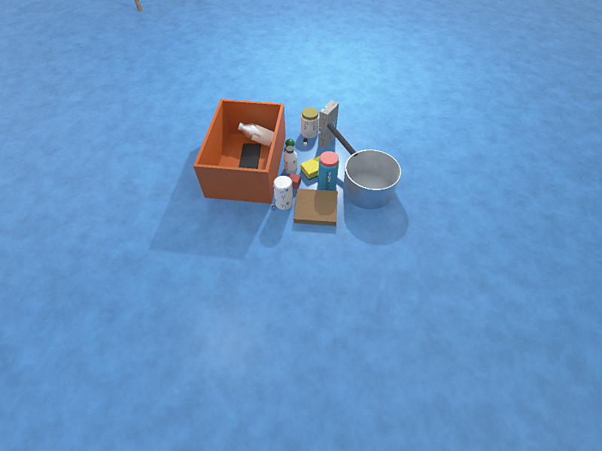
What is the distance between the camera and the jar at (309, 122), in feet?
4.7
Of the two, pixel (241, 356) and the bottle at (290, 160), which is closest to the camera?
pixel (241, 356)
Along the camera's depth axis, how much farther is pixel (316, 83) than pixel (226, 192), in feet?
1.5
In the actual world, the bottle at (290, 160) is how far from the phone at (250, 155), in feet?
0.7
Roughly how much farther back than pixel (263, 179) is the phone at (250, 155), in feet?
0.8
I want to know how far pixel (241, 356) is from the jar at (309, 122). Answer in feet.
3.1
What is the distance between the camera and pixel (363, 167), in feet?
4.5
